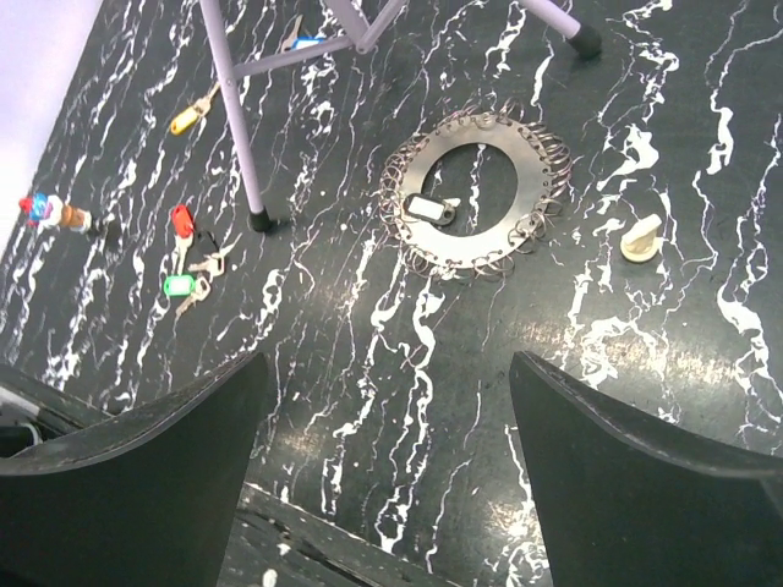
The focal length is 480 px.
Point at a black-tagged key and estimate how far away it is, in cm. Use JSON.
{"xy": [425, 208], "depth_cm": 42.8}
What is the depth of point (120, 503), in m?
0.071
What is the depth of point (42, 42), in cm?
76.1
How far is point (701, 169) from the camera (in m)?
0.343
